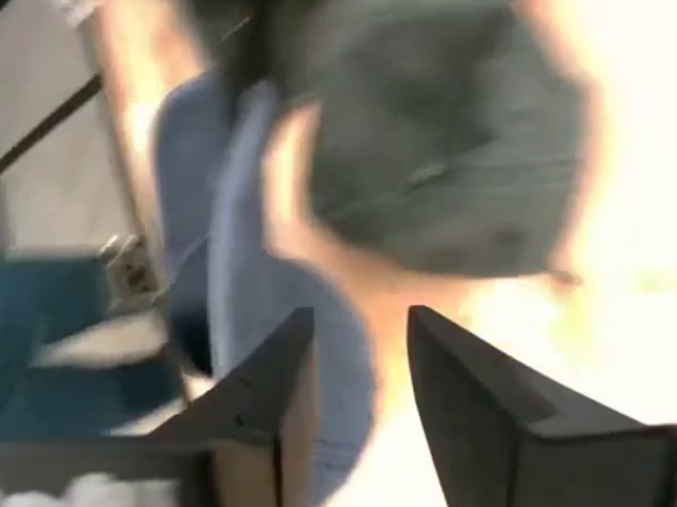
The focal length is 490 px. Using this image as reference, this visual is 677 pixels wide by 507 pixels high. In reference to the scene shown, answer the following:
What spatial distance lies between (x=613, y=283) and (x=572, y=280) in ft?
0.072

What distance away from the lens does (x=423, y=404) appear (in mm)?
95

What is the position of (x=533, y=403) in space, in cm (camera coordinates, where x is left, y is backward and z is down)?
(-2.6, -6.5, 2.0)

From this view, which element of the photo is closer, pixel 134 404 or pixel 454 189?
pixel 454 189

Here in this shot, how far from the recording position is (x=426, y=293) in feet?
1.134

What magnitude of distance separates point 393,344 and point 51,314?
2.390 feet

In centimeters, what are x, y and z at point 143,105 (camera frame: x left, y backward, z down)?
(19.6, -47.8, -14.9)

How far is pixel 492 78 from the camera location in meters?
0.258

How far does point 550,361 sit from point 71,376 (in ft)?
2.653

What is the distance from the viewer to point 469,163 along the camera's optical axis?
0.251 metres

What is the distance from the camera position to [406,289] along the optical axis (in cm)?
35.2

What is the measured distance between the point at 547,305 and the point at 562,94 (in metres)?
0.129

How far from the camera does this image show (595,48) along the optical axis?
0.300 m

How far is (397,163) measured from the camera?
31.1 centimetres

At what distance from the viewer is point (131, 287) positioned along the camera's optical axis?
44.4 cm

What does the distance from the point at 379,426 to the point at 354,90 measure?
239 millimetres

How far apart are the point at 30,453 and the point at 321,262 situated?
35.3cm

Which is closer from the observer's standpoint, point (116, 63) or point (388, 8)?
point (388, 8)

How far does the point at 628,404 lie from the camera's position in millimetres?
288

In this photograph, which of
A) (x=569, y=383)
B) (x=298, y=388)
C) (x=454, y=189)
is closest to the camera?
(x=298, y=388)

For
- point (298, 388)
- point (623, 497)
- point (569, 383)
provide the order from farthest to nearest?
point (569, 383) > point (298, 388) > point (623, 497)

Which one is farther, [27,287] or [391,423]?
[27,287]

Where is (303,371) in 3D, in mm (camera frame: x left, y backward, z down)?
(5, -73, 18)
